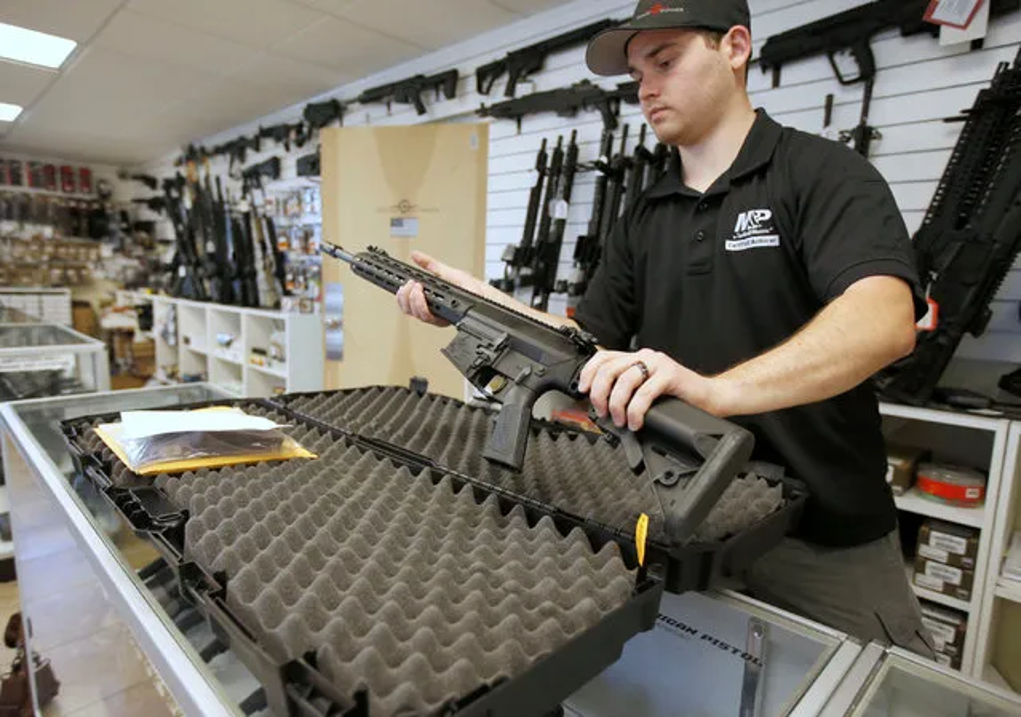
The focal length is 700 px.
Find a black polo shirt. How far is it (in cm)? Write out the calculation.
Location: (764, 299)
Edges: (678, 162), (863, 542)
Span in pixels = √((863 - 678)² + (542 - 162)²) = 423 px
True span ≈ 66.1 cm
Distance from the camera = focal length · true span / span in pixels = 700 · 66.1 / 423 = 109.4 cm
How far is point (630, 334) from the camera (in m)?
1.391
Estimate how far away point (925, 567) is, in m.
1.691
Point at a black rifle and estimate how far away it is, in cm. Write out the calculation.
Location: (558, 364)
Edges: (325, 243), (724, 489)
Span in pixels = √((724 - 325)² + (489 - 243)²) = 469 px
True span ≈ 64.6 cm
Distance from the camera = focal length · true span / span in pixels = 700 · 64.6 / 469 = 96.4 cm
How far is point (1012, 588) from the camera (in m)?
1.549
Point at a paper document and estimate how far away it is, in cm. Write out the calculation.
Location: (189, 422)
Edges: (122, 423), (277, 423)
Span in pixels = 277 - 122 = 155 px
True span ≈ 23.7 cm
Distance from the camera = focal length · true span / span in pixels = 700 · 23.7 / 155 = 107.0 cm
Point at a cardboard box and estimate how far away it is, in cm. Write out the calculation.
Location: (948, 543)
Edges: (919, 534), (977, 553)
Span in pixels = √((977 - 919)² + (553 - 534)²) = 61 px
True span ≈ 14.3 cm
Distance from the camera = focal length · true span / span in pixels = 700 · 14.3 / 61 = 164.1 cm
